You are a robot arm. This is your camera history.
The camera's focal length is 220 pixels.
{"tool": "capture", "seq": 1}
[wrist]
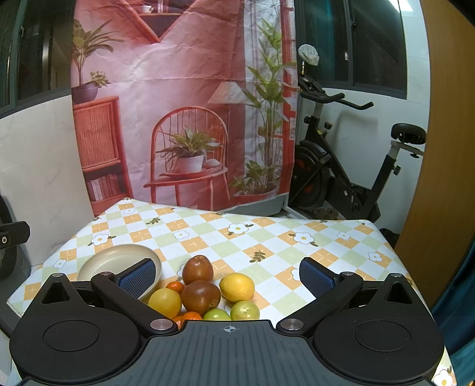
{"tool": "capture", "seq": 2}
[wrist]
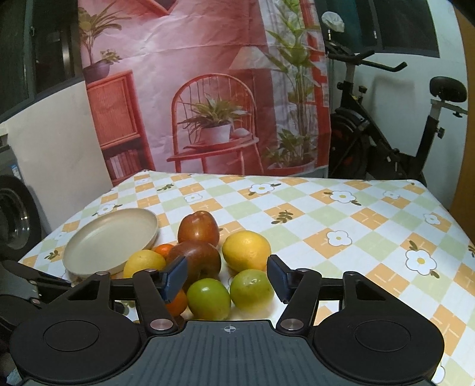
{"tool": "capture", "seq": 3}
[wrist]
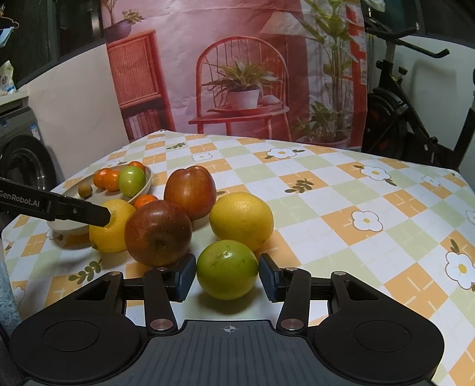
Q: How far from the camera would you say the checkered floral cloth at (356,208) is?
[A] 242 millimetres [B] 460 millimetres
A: A
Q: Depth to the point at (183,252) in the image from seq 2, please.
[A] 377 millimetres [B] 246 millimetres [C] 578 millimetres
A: B
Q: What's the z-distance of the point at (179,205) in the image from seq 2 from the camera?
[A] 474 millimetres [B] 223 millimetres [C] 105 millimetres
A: A
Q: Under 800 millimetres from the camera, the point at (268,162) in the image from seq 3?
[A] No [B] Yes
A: B
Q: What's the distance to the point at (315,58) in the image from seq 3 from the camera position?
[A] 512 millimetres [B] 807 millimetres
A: B
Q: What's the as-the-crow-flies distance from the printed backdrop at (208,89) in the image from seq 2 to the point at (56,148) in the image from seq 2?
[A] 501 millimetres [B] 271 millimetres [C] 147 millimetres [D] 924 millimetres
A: D
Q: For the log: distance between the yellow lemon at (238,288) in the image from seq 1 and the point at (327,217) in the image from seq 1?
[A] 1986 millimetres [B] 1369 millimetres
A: B
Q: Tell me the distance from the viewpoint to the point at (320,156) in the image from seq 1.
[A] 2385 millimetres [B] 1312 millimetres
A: B
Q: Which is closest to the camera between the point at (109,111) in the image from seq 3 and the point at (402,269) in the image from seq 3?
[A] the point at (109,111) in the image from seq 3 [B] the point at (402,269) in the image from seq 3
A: B
